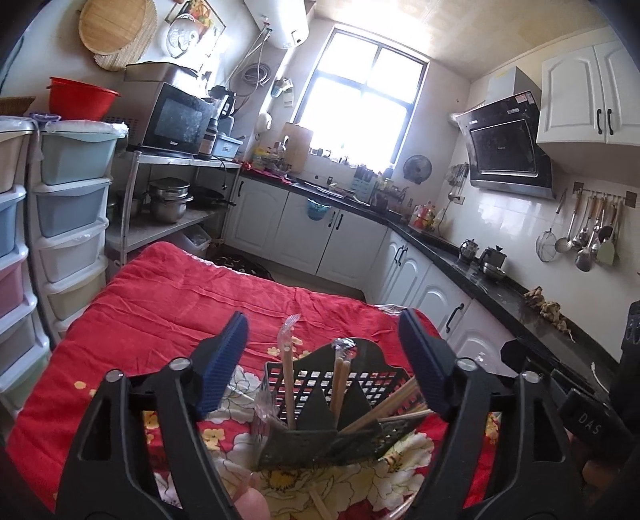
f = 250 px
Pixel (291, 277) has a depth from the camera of 207 centimeters.
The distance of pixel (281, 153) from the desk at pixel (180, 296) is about 197 centimeters.
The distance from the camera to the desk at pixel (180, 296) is 42 centimeters.
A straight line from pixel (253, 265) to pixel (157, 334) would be 167 centimeters long.
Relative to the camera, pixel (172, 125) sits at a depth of 77 centimeters.
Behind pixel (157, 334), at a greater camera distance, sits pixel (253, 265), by 165 centimeters.
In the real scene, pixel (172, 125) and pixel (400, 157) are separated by 211 centimeters, point to point.
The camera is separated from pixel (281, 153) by 210 centimeters.
